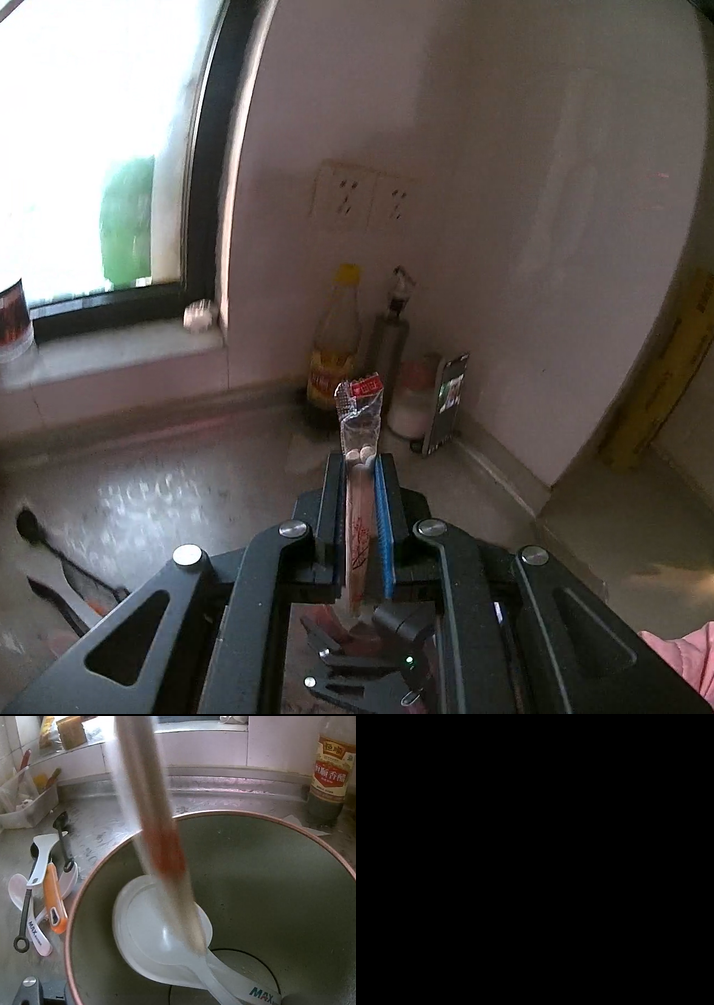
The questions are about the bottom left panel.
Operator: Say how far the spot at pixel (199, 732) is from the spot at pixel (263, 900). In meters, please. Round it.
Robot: About 0.33 meters
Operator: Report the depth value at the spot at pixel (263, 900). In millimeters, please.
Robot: About 123 millimeters
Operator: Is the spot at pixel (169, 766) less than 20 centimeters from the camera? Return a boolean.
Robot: False
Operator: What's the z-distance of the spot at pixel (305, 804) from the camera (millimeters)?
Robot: About 329 millimeters
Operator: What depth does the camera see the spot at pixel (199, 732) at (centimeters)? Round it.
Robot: About 33 centimeters
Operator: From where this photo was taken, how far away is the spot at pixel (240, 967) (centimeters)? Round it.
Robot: About 14 centimeters
